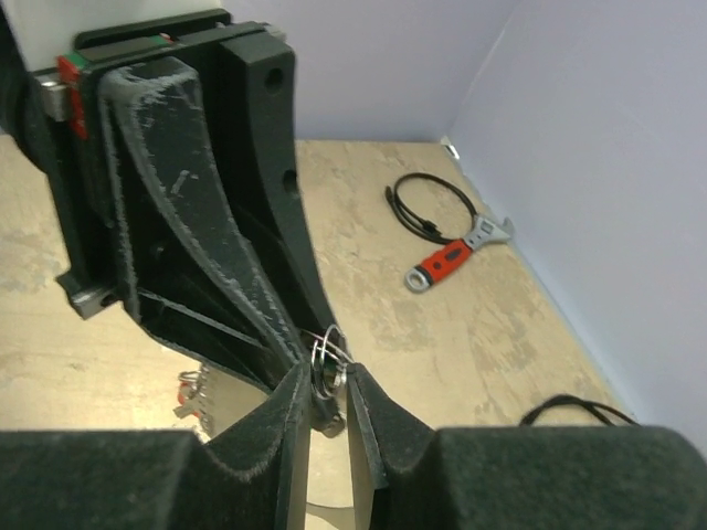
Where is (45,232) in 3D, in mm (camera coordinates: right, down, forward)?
(-345, -37, 521)

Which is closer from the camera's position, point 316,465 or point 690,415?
point 316,465

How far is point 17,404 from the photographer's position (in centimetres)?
40.4

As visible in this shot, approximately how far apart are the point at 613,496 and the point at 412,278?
619 millimetres

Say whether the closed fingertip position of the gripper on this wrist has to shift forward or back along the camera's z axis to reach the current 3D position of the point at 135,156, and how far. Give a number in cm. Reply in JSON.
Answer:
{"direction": "back", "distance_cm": 3.2}

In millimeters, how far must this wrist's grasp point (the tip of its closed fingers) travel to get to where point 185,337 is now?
61

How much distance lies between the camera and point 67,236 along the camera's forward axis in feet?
0.50

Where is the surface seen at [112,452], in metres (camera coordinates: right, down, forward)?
(-0.017, 0.013, 0.032)

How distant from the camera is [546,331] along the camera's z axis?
2.199ft

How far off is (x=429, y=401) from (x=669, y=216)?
0.37m

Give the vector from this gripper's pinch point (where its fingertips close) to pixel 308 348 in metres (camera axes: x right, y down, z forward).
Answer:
(-0.008, 0.000, 0.016)

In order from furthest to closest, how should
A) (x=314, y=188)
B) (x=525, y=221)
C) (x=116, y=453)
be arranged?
(x=525, y=221) > (x=314, y=188) > (x=116, y=453)

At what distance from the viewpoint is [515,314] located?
0.67m

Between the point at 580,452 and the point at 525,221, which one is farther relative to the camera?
the point at 525,221

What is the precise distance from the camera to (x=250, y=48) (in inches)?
5.28

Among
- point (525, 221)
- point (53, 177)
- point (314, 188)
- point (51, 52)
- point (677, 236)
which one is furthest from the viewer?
point (525, 221)

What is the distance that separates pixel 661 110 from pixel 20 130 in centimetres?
66.8

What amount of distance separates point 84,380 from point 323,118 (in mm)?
543

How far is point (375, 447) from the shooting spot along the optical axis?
0.08 metres

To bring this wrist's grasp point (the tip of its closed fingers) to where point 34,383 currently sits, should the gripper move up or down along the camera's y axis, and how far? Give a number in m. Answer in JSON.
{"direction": "down", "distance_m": 0.080}

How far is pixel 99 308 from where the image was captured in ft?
0.55

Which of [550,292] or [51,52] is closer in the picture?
[51,52]

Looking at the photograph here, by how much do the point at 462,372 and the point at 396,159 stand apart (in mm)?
396

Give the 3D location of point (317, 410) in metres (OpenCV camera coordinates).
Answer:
(-0.012, 0.050, 0.163)

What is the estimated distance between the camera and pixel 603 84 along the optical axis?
65.5cm

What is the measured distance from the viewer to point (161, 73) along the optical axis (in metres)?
0.12

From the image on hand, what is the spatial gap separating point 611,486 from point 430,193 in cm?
77.9
